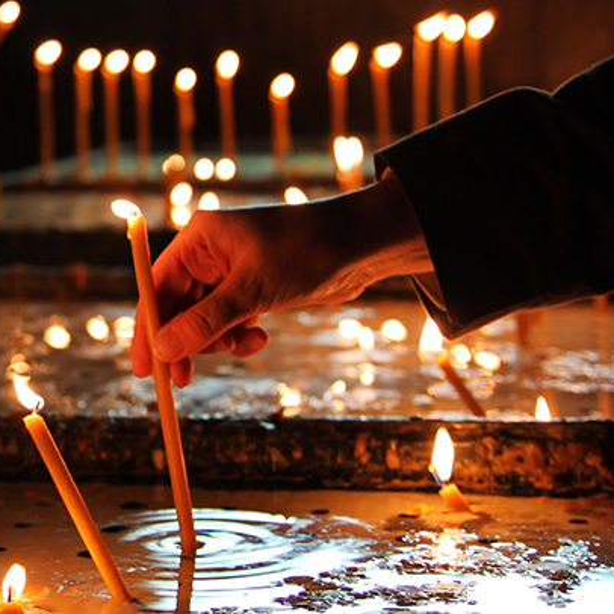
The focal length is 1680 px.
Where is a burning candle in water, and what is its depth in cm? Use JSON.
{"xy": [445, 469], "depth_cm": 89.9}
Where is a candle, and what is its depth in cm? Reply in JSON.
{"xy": [161, 372], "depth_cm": 82.4}
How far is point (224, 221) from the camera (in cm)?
84.1
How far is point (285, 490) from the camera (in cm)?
95.5
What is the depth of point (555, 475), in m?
0.928
